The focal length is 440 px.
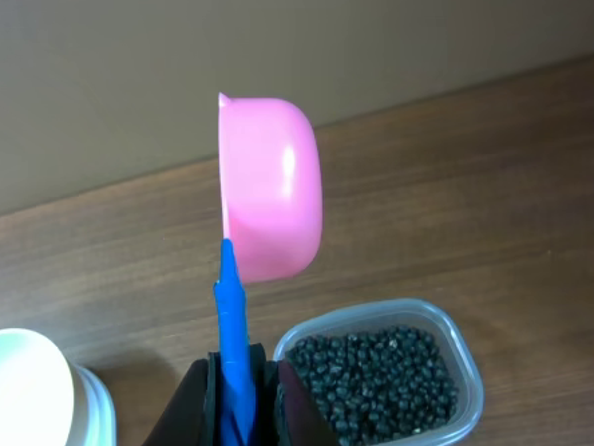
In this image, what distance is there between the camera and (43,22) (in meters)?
0.397

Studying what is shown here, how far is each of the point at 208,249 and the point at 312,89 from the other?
241mm

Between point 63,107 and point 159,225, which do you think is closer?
point 63,107

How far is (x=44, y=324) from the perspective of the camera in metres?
0.491

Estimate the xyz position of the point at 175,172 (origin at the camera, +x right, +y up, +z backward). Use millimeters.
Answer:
(-171, 72, -596)

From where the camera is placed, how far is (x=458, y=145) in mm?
570

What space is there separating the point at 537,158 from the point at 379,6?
0.849 feet

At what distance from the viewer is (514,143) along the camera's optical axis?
562mm

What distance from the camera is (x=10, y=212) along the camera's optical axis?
0.591 metres

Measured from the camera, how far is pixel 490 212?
0.514 meters

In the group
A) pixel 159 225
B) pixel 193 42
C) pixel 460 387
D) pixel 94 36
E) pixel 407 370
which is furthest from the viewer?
pixel 159 225

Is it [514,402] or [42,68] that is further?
[42,68]

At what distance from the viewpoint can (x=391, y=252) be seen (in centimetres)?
49.9

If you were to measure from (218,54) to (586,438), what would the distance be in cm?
50.2

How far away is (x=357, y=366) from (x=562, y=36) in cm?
50.0

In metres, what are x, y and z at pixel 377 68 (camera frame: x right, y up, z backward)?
(0.099, 0.192, -0.555)

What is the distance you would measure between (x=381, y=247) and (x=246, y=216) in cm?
39.6

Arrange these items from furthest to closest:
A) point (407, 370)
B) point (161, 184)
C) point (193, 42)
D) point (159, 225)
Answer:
point (161, 184) > point (159, 225) > point (193, 42) > point (407, 370)

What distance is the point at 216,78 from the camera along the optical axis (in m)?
0.503

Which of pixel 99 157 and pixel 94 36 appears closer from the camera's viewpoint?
pixel 94 36

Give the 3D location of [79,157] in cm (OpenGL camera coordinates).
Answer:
(-28.9, 8.8, -54.7)

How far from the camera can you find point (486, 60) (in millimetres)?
589

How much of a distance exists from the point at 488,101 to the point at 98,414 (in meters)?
0.599
